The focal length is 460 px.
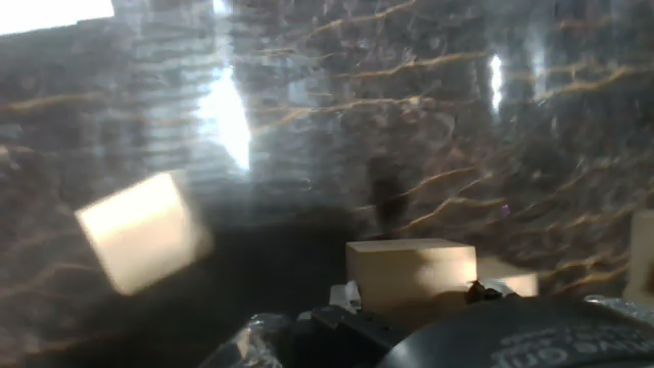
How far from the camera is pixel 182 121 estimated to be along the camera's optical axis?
0.29 meters

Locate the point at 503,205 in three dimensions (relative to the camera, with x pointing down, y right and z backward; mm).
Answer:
(14, 125, -343)

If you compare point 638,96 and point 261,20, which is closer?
point 261,20

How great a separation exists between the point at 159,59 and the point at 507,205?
25.9 cm

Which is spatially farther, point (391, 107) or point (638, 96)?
point (638, 96)

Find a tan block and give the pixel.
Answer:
(411, 270)

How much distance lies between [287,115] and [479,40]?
149 millimetres

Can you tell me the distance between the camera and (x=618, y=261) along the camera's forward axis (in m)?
0.37

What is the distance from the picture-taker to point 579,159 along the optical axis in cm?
35.6

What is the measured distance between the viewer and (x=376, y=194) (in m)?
0.32

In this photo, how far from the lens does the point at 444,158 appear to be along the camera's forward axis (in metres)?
0.33

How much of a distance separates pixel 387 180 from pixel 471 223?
0.07m

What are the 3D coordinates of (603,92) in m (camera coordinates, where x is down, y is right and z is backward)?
(-0.073, 0.207, -0.357)

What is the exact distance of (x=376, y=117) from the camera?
31.8 cm

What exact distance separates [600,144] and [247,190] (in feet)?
0.89

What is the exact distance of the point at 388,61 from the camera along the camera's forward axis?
1.042 feet

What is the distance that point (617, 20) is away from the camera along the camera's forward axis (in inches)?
14.05

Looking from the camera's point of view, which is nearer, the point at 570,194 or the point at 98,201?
the point at 98,201
